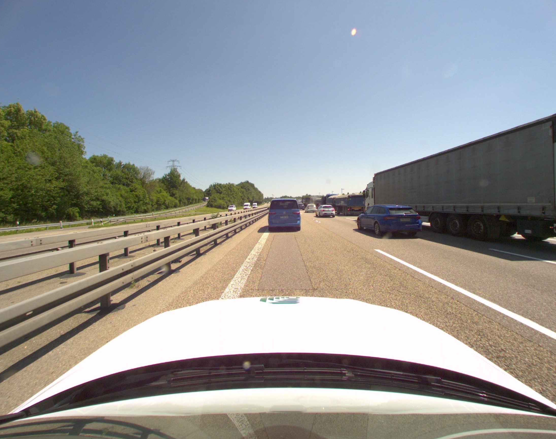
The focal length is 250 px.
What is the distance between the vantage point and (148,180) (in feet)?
243

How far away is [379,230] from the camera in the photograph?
11381 mm

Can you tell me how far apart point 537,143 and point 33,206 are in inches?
1916

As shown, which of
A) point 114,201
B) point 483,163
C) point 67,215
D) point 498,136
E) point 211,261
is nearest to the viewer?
point 211,261

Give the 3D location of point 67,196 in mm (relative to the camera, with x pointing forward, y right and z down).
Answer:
(38802, -33557, -3651)

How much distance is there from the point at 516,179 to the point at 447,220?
4096 millimetres

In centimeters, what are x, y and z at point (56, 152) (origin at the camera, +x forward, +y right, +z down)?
(3650, -3357, -1012)

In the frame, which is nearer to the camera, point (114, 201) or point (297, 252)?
point (297, 252)

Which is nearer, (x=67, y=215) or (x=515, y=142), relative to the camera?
(x=515, y=142)

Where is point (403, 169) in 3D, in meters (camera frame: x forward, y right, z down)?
(15.45, 7.91, -3.15)

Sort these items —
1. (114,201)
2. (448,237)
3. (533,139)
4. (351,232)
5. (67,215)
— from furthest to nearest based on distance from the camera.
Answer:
(114,201)
(67,215)
(351,232)
(448,237)
(533,139)

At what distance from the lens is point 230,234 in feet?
42.0

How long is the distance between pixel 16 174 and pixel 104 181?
96.8 ft

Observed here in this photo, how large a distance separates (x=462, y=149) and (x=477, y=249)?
16.2 feet

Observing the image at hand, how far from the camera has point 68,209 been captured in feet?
131

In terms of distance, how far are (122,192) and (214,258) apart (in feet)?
209

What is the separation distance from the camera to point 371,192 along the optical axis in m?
21.3

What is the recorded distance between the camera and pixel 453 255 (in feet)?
23.1

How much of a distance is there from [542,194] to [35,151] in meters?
47.9

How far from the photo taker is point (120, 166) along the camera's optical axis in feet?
211

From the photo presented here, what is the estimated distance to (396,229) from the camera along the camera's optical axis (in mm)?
10385

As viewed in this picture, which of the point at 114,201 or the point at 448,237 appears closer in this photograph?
the point at 448,237

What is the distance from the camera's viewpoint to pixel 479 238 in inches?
388
